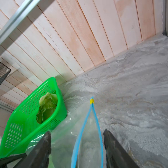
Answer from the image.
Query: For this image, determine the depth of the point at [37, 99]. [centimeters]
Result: 56.8 cm from the camera.
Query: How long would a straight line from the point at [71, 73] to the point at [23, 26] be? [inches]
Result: About 12.7 in, straight-line.
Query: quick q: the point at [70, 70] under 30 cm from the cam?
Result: no
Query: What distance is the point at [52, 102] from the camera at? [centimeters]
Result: 41.1 cm.
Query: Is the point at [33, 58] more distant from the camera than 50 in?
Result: no
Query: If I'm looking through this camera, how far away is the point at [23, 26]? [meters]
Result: The camera is 0.405 m from the point at [23, 26].
